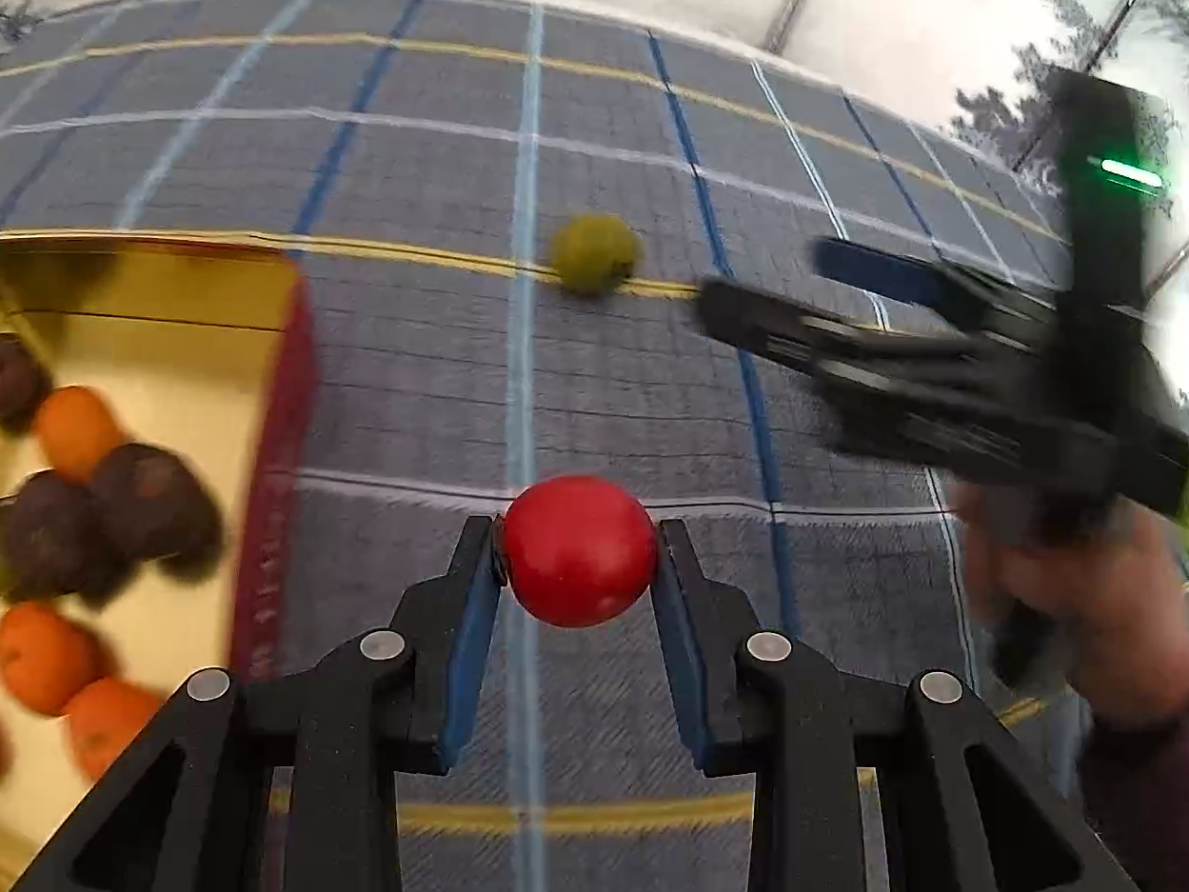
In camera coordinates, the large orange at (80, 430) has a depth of 14.0 centimeters.
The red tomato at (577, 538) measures 2.8 centimeters across.
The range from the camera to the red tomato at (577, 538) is 9.9 centimeters.
